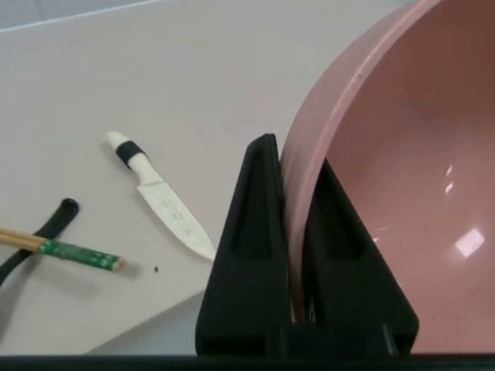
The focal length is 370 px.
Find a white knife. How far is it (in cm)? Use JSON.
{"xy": [166, 204], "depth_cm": 36.4}
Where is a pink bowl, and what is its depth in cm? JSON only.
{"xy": [459, 117], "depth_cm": 14.4}
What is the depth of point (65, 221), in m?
0.352
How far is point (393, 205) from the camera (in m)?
0.152
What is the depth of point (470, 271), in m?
0.155
